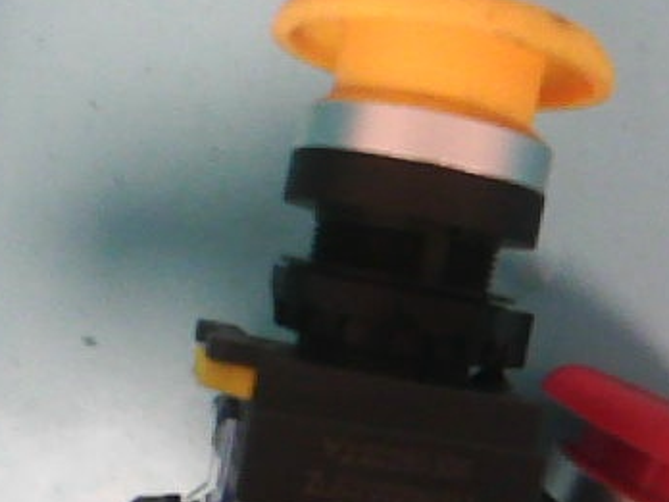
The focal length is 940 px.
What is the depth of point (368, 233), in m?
0.10
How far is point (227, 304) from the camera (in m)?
0.15
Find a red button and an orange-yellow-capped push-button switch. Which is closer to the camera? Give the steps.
Red button: pixel (656, 451), depth ≈ 12.4 cm
Orange-yellow-capped push-button switch: pixel (481, 52), depth ≈ 9.8 cm
Compare the depths: 9.8 < 12.4
Closer to the camera: orange-yellow-capped push-button switch
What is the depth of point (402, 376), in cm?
9.7
